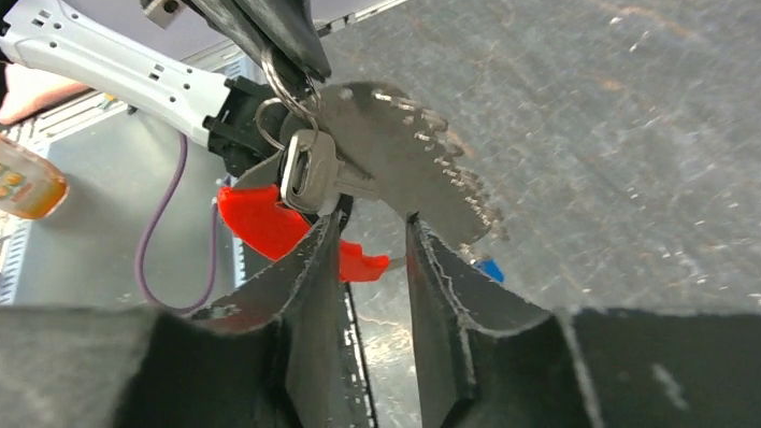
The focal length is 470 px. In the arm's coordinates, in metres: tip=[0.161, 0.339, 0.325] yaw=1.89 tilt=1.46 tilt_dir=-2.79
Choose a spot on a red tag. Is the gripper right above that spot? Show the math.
Red tag: pixel (270, 226)
Spot straight below the gripper: (480, 376)
Gap right in the picture ≈ -0.042 m
Gap up in the picture ≈ 0.009 m
Picture right, in the arm's axes = (cos(yaw), sin(yaw)) = (cos(1.89), sin(1.89)) = (-0.314, 0.949)
Picture up, in the arm's axes = (-sin(yaw), cos(yaw)) = (-0.949, -0.314)
Move = gap right × picture right + gap up × picture up = -0.042 × (-0.314, 0.949) + 0.009 × (-0.949, -0.314) = (0.005, -0.043) m
New position = tip + move = (0.161, 0.339) + (0.005, -0.043) = (0.166, 0.296) m
Length of the move = √(0.005² + (-0.043)²) = 0.043 m
Lined up (within 0.02 m)? 0.043 ≥ 0.02, so no
